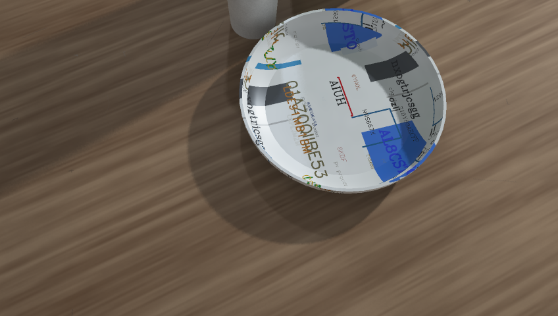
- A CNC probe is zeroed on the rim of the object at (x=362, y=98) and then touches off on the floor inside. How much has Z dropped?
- About 0.016 m
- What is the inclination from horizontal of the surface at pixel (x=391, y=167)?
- About 29°
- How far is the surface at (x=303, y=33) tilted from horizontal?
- About 38°
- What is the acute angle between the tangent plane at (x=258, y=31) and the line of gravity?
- About 2°
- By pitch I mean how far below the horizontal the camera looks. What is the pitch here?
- About 68°
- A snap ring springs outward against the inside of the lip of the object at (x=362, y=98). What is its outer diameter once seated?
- About 0.115 m
